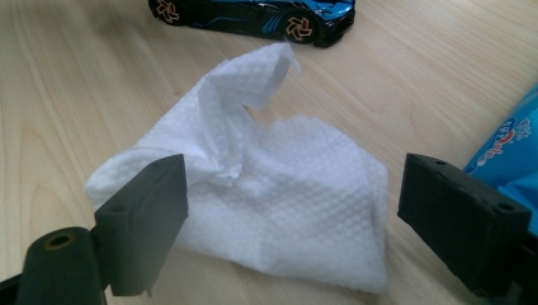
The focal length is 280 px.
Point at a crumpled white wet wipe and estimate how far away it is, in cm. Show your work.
Pixel: (273, 191)
Opposite edges: (174, 107), (326, 283)
Size in the image = sqrt((326 - 174)^2 + (283 - 107)^2) = 233 px
Physical size ≈ 9.3 cm
Distance = focal length * physical size / size in the image = 280 * 9.3 / 233 = 11.2 cm
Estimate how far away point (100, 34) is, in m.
0.191
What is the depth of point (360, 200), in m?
0.114
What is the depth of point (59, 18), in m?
0.203
